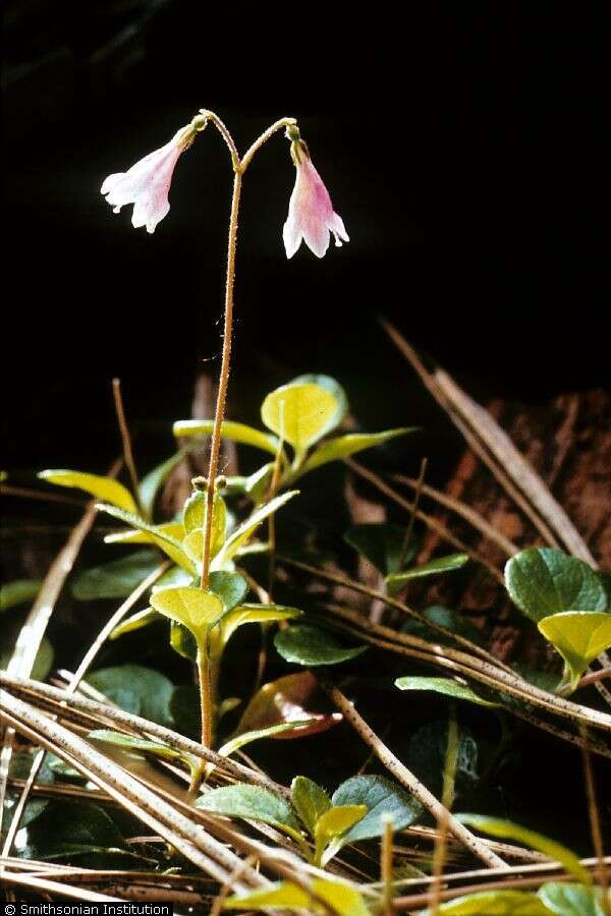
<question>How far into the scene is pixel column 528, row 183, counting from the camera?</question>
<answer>In this image, the depth of pixel column 528, row 183 is roughly 16.9 centimetres.</answer>
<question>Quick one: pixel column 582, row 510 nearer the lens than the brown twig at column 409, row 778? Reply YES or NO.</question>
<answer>NO.</answer>
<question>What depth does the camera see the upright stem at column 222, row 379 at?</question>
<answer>From where the picture was taken, the upright stem at column 222, row 379 is about 11.2 centimetres away.</answer>
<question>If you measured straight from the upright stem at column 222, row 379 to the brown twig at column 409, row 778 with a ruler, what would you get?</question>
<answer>The segment joining the upright stem at column 222, row 379 and the brown twig at column 409, row 778 has a length of 4.5 centimetres.</answer>
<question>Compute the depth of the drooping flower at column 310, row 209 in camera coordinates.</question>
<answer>The drooping flower at column 310, row 209 is at a depth of 12.1 centimetres.</answer>
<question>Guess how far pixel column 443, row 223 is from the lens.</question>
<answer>The camera sees pixel column 443, row 223 at a depth of 18.0 centimetres.</answer>
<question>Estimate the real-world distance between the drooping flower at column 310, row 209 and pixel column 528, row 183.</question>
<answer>The real-world distance between the drooping flower at column 310, row 209 and pixel column 528, row 183 is approximately 6.1 centimetres.</answer>
